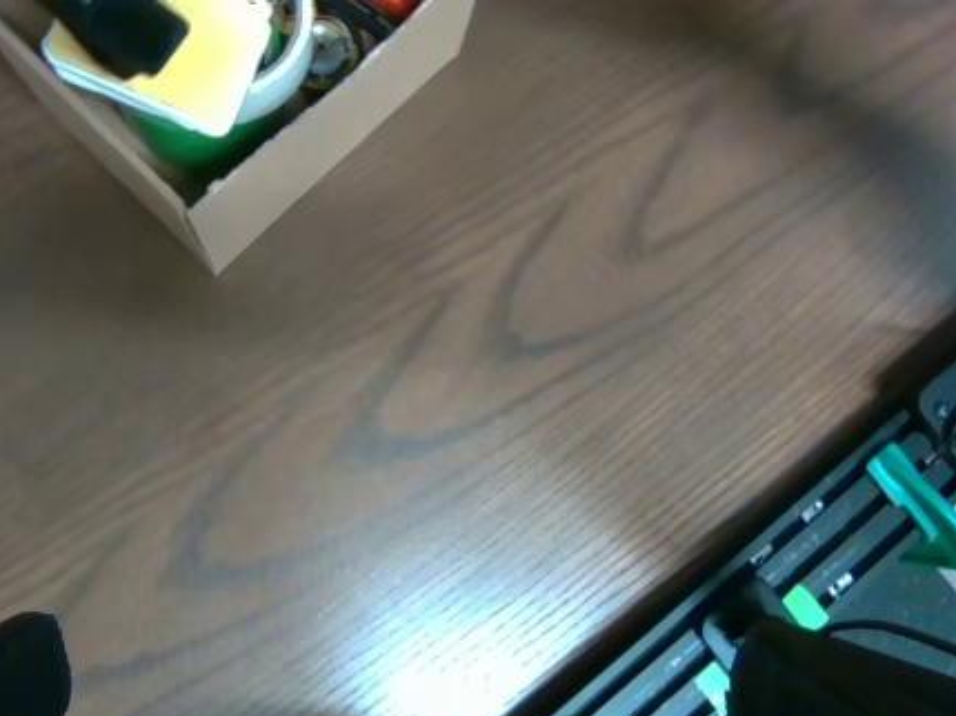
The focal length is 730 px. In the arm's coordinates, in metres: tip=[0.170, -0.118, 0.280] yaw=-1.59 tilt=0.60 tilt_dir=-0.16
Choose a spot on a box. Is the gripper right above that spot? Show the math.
Box: pixel (218, 214)
Going straight down, the gripper lands at: (337, 538)
Gap right in the image ≈ -0.059 m
Gap up in the image ≈ 0.148 m
Image right, in the arm's axes = (cos(yaw), sin(yaw)) = (cos(-1.59), sin(-1.59)) = (-0.019, -1.000)
Image up, in the arm's axes = (-sin(yaw), cos(yaw)) = (1.000, -0.019)
Move = gap right · image right + gap up · image up = -0.059 · (-0.019, -1.000) + 0.148 · (1.000, -0.019) = (0.149, 0.056) m
Target = tip + move = (0.170, -0.118) + (0.149, 0.056) = (0.319, -0.062) m
Distance to move = √(0.149² + 0.056²) = 0.159 m
Lined up (within 0.02 m)? 0.159 ≥ 0.02, so no
